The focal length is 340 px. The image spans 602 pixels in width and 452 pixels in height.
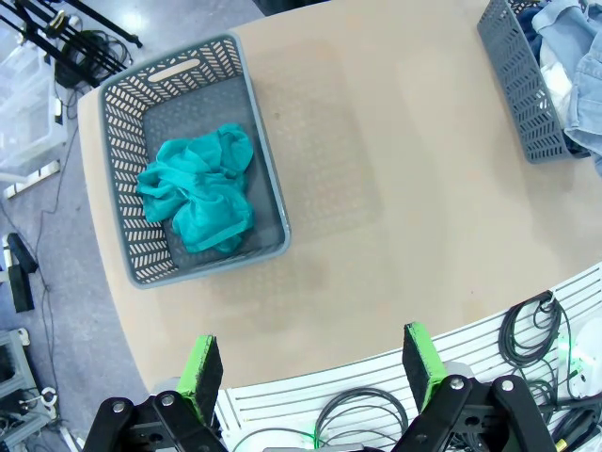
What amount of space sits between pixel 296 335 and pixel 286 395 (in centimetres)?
24.0

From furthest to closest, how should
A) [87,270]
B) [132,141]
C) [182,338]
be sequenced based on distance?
[87,270] → [182,338] → [132,141]

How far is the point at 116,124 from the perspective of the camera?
1.454 ft

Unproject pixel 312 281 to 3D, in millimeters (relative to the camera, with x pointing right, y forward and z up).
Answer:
(20, 518, -82)

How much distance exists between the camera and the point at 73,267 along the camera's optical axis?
1438mm

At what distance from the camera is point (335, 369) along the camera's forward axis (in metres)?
0.660

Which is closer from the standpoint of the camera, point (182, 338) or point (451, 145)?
point (451, 145)

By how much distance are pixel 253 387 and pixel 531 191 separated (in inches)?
26.38

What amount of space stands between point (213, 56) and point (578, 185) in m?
0.670

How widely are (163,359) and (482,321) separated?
639 mm

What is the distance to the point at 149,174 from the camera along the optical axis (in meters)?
0.427

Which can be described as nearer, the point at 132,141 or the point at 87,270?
the point at 132,141

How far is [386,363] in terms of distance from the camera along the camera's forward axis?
2.141 ft

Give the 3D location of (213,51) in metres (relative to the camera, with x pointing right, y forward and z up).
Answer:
(-0.120, 0.424, 0.247)

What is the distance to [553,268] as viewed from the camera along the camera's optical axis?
486 millimetres

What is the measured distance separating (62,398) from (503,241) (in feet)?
7.229

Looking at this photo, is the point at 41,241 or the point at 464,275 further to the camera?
the point at 41,241

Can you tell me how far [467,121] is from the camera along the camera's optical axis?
0.494m

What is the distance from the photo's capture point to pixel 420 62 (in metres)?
0.498

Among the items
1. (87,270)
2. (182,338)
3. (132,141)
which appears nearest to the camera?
(132,141)

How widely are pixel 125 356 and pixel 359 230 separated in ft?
4.704

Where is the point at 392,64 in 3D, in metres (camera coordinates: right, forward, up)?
(0.153, 0.502, 0.268)

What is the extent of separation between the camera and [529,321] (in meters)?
0.621
